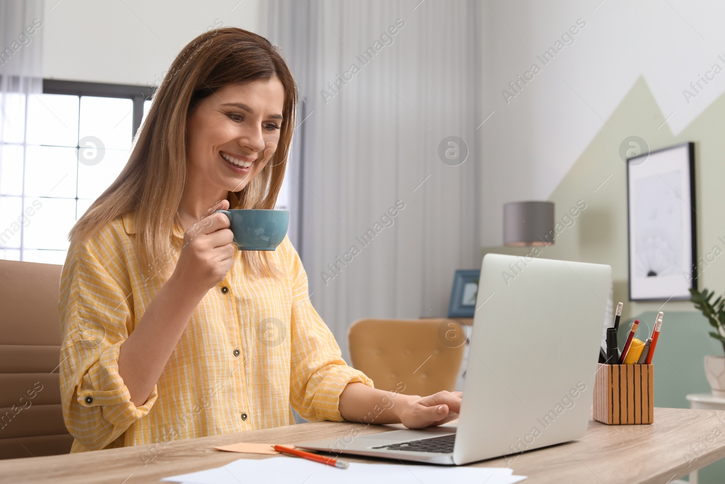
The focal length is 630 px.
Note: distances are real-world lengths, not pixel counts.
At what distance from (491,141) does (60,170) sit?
3.18 m

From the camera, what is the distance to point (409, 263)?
4.82 meters

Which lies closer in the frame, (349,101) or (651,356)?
(651,356)

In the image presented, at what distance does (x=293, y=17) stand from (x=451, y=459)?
4.50m

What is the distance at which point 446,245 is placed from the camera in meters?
4.93

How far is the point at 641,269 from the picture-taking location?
3.52 metres

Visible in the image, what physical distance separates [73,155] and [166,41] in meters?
1.05

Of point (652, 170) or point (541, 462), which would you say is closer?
point (541, 462)

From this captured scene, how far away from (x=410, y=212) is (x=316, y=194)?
740 mm

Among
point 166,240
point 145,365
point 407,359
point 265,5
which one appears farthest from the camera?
point 265,5

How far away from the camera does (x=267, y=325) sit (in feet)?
4.20

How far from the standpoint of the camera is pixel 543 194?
4391 mm

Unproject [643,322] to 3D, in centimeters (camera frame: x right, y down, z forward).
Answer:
(158, 45, 354)

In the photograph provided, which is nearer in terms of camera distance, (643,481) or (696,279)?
(643,481)

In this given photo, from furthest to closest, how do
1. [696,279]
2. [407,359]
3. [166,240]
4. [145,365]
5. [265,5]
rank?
[265,5]
[696,279]
[407,359]
[166,240]
[145,365]

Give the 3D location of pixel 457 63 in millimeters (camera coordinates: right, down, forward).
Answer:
(758, -1425, 5031)

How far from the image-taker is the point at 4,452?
1.18 meters

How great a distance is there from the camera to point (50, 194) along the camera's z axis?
4277mm

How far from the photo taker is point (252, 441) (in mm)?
839

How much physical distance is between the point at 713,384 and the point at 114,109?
4.06 metres

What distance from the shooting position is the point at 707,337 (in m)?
3.14

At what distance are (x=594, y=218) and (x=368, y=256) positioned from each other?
1648 mm

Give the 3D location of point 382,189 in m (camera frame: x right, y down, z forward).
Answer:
(0.15, -0.40, 4.81)
